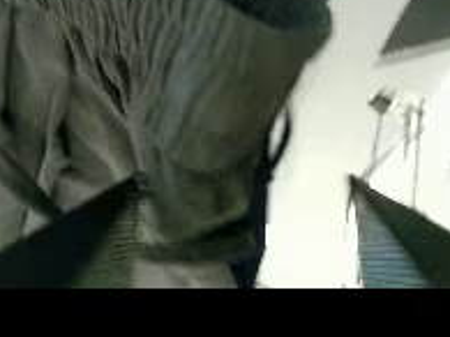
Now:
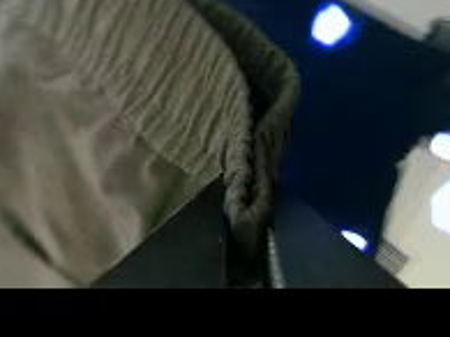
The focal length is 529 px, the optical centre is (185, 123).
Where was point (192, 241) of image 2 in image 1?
on the gripper
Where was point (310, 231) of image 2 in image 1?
on the gripper
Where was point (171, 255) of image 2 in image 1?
on the gripper
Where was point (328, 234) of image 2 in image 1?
on the gripper
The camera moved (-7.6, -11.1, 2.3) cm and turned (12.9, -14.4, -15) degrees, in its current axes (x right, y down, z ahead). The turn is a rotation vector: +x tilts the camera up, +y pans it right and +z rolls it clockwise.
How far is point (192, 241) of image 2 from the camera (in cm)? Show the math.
In image 1: it moves with the camera, so can't triangulate
Estimated depth ≈ 11.7 cm
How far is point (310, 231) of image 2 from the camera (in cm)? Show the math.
In image 1: it moves with the camera, so can't triangulate
Estimated depth ≈ 12.2 cm
